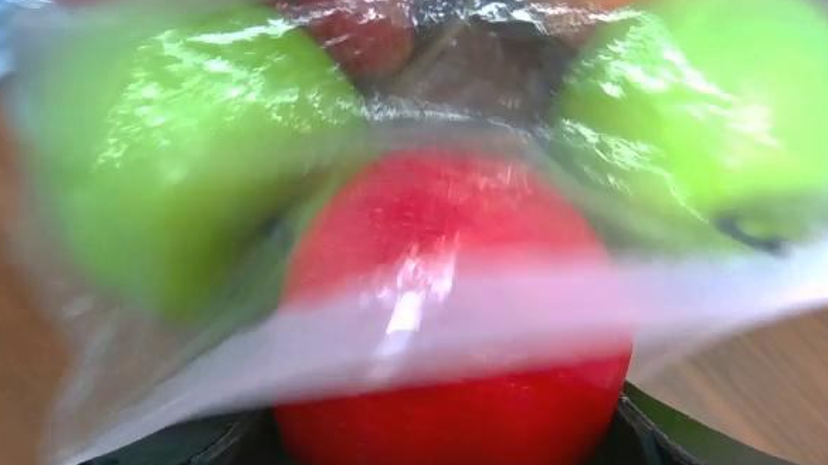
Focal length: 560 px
Suppose the green apple located at (x=715, y=108) is dragged straight away from the red apple located at (x=472, y=445). Which way does it move in the camera's view, right or left?
Right.
After trading the spots of the red apple located at (x=472, y=445) and the green apple located at (x=715, y=108), which way would the green apple located at (x=715, y=108) have moved in the picture, left or right?
Left.
Pulled directly away from the camera, would the red apple located at (x=472, y=445) lead the way ahead of the green apple located at (x=715, y=108)?
No.
If a hand at the photo's centre reaches for the bag located at (x=217, y=258), does it go left or right?
Left.
